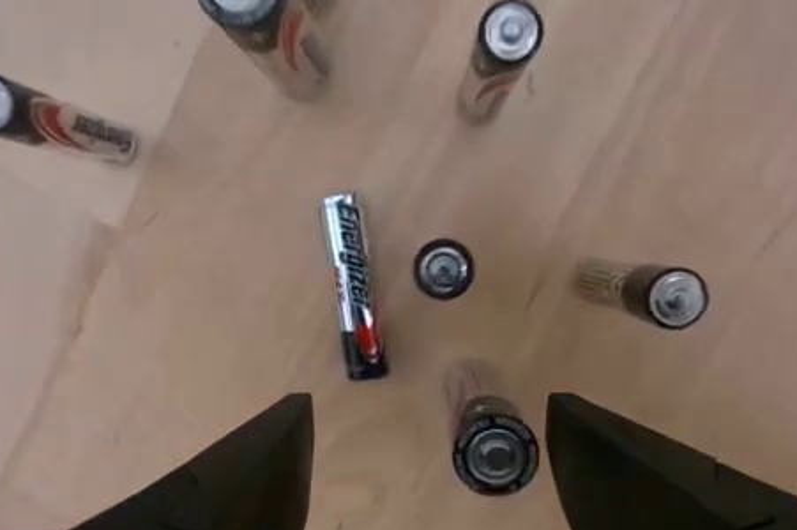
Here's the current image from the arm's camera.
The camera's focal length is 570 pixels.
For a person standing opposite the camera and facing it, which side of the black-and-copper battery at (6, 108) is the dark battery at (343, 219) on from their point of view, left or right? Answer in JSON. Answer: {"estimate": "left"}
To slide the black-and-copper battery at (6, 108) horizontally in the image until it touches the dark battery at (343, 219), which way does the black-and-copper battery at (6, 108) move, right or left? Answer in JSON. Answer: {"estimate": "right"}
